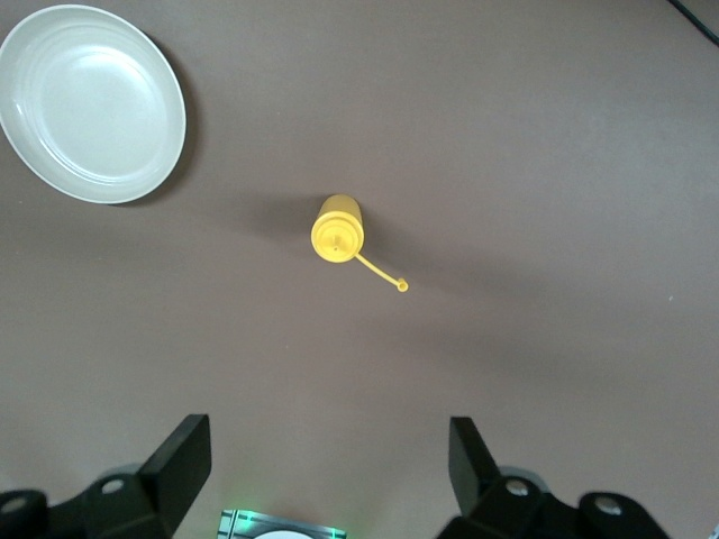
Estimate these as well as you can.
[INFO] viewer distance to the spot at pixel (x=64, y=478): 64 cm
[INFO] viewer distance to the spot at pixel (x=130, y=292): 55 cm
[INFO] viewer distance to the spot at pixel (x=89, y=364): 58 cm
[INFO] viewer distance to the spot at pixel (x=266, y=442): 62 cm
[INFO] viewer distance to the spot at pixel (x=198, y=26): 46 cm
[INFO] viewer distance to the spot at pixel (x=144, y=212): 52 cm
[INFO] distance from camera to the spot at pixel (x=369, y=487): 65 cm
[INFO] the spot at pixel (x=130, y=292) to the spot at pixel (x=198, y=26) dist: 33 cm
